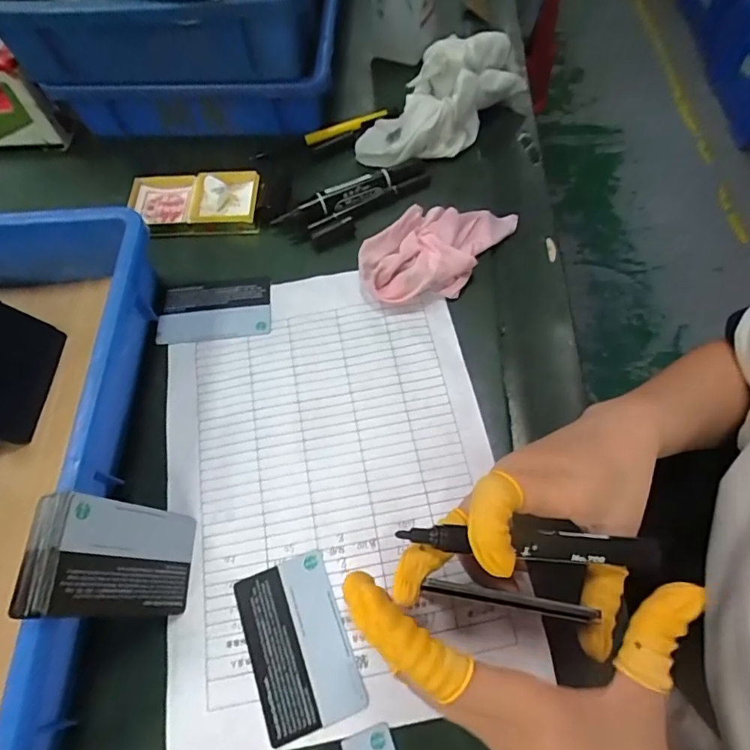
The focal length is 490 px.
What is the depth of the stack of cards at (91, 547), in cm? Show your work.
Opposite edges: (24, 554), (192, 554)
Real size ≈ 8.9 cm
Apparent size = 192 - 24 = 168 px
Depth = focal length × real size / apparent size = 490 × 8.9 / 168 = 26.0 cm
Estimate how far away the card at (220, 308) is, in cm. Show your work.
Opposite edges: (158, 318), (270, 305)
Real size ≈ 8.5 cm
Apparent size = √((270 - 158)² + (318 - 305)²) = 113 px
Depth = focal length × real size / apparent size = 490 × 8.5 / 113 = 36.9 cm
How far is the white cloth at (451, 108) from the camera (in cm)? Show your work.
Opposite edges: (504, 32), (372, 167)
Real size ≈ 16.5 cm
Apparent size = √((504 - 372)² + (167 - 32)²) = 189 px
Depth = focal length × real size / apparent size = 490 × 16.5 / 189 = 42.8 cm
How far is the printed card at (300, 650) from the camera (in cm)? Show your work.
Opposite edges: (270, 567), (322, 727)
Real size ≈ 9.4 cm
Apparent size = √((322 - 270)² + (727 - 567)²) = 168 px
Depth = focal length × real size / apparent size = 490 × 9.4 / 168 = 27.4 cm
